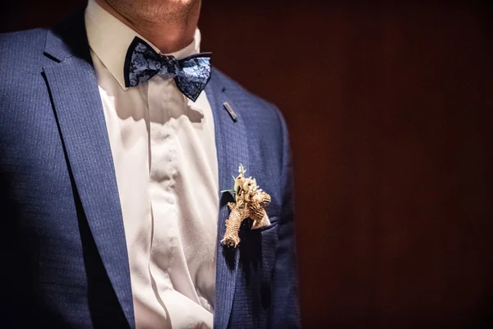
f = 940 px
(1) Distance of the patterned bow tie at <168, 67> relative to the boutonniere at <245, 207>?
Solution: About 0.21m.
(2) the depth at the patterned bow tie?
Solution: About 1.24m.
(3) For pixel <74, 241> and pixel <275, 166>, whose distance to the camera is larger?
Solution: Pixel <275, 166>.
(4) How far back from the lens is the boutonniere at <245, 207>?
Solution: About 1.23m.
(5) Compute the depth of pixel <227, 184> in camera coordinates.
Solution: About 1.24m.
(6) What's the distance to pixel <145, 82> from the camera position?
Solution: About 1.22m.
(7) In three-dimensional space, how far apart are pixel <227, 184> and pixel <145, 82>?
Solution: About 0.17m.
